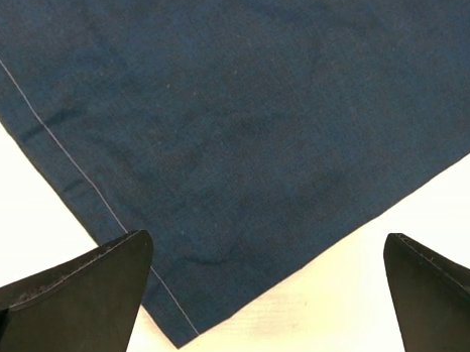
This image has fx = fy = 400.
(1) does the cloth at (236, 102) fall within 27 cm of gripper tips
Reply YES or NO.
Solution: YES
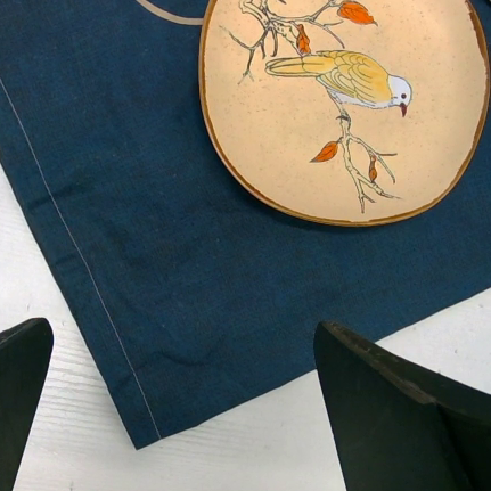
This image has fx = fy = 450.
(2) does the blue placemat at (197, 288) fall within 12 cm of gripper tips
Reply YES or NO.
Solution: NO
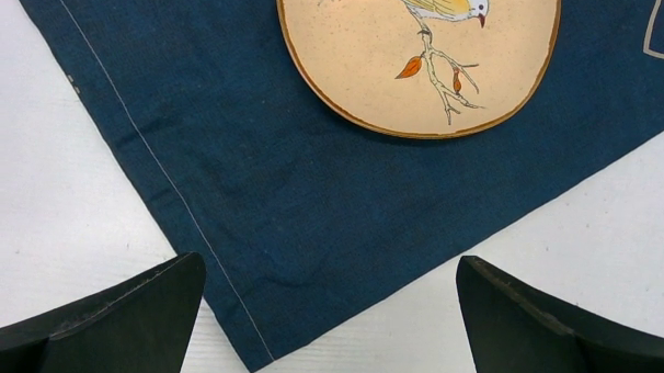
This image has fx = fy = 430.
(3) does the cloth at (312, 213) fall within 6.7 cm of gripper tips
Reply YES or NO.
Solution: NO
